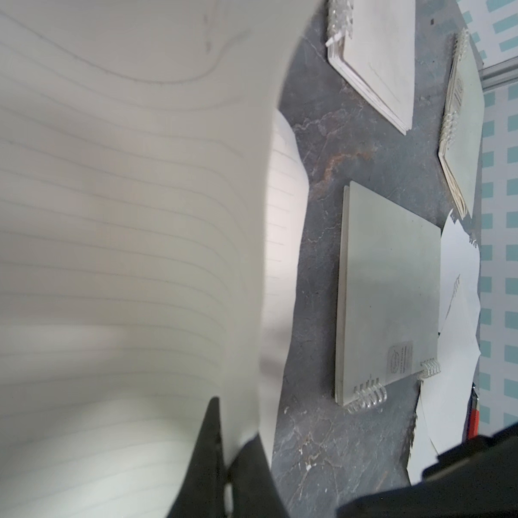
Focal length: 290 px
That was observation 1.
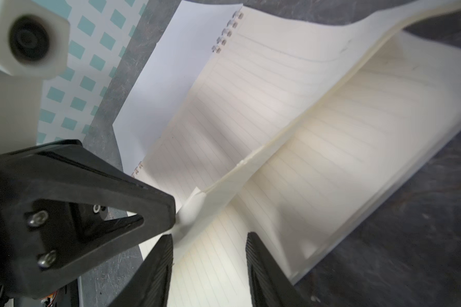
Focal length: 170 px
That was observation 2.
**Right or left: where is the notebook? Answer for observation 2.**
Right

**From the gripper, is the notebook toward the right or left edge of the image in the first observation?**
Right

